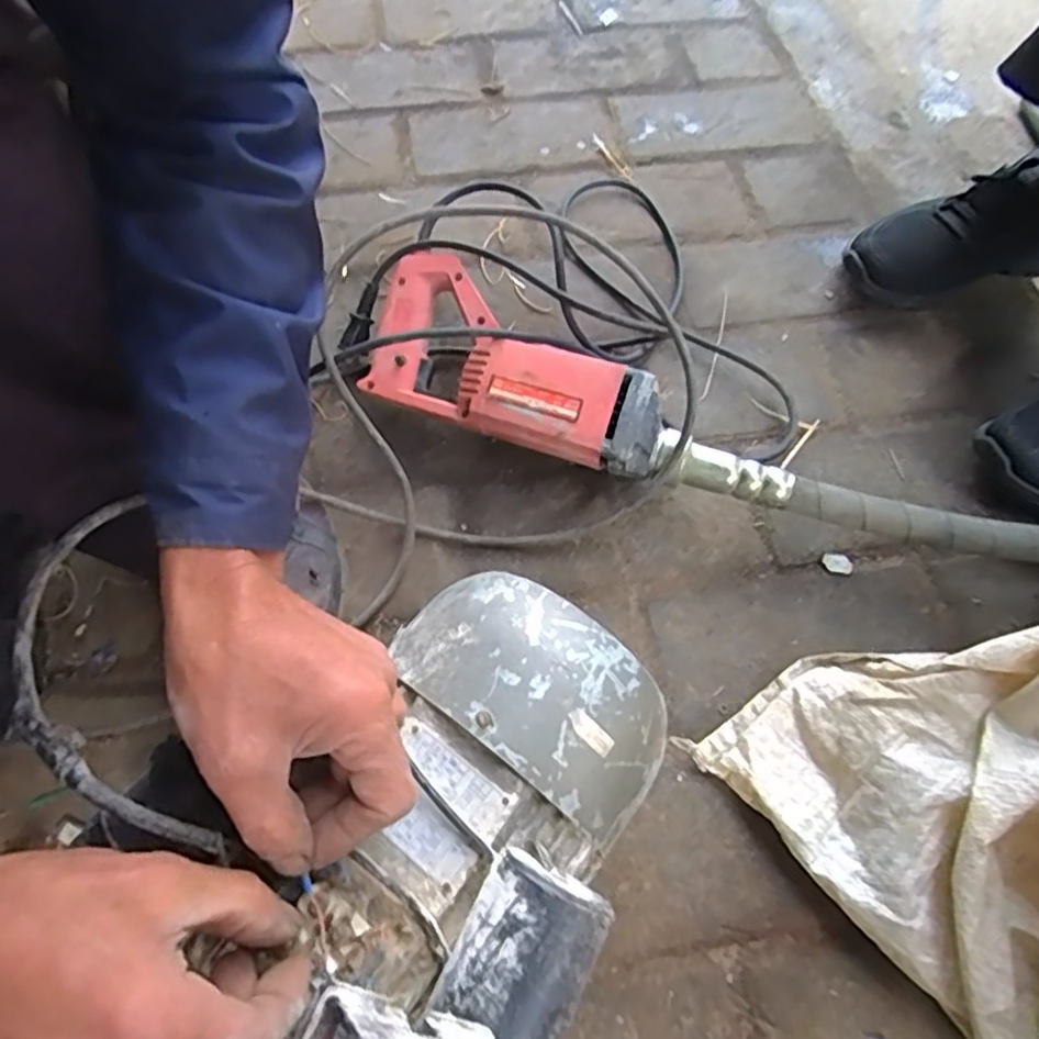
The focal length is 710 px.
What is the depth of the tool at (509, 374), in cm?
60.8
